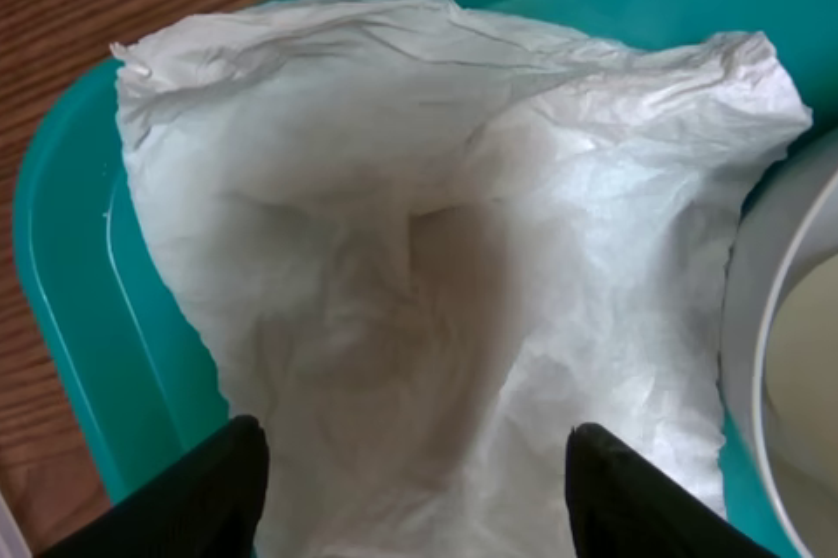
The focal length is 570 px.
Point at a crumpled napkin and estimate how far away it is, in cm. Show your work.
Location: (435, 262)
Edge pixels: (161, 275), (723, 275)
Apparent span = 723 − 161 = 562 px
Physical span ≈ 13.3 cm
Distance from the camera = focal length × physical span / apparent span = 570 × 13.3 / 562 = 13.5 cm
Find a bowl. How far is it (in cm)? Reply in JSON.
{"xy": [753, 279], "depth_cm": 11.0}
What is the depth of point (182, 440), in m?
0.16
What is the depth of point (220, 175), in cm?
13.6
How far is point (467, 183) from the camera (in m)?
0.12
